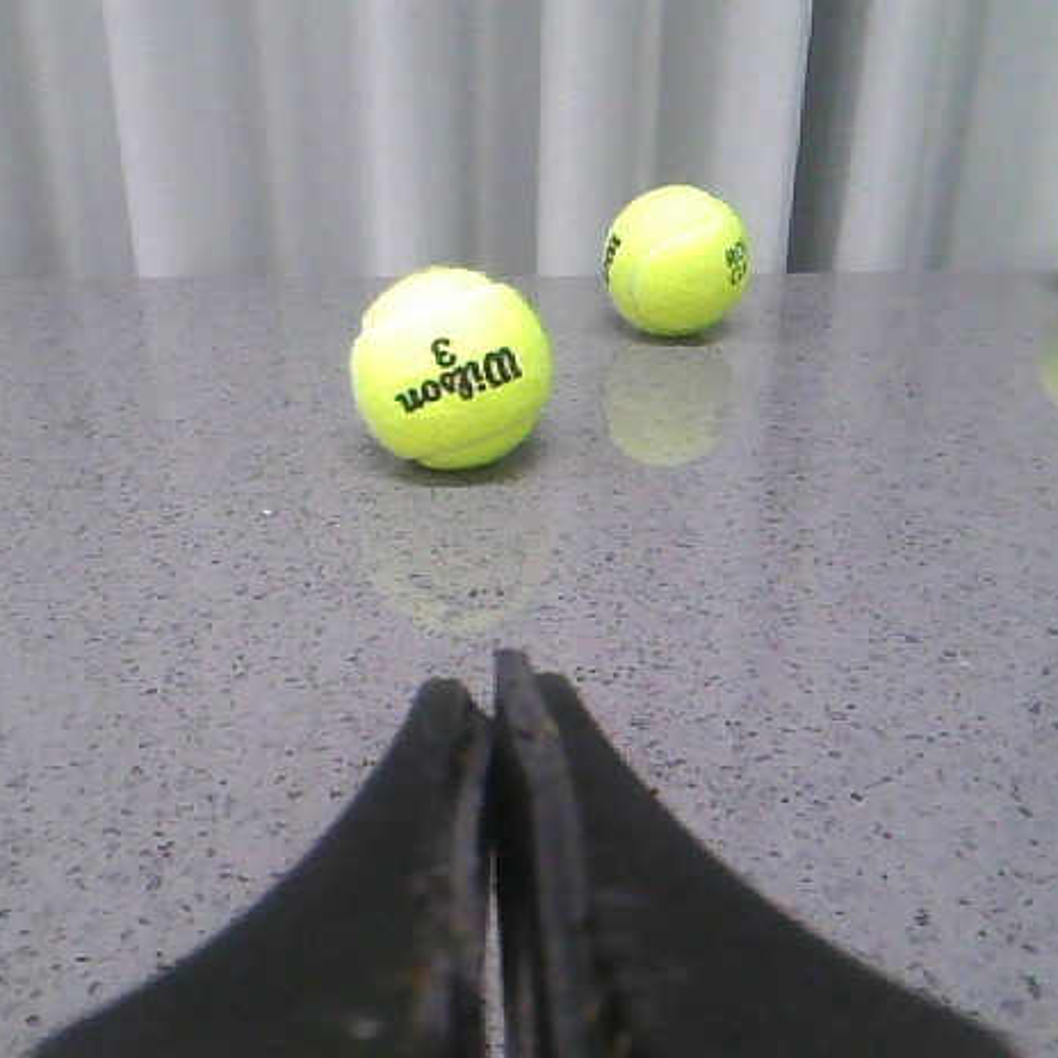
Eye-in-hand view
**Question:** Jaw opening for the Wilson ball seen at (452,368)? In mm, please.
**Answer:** 68 millimeters

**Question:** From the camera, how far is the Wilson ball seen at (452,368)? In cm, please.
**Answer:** 35.8 centimeters

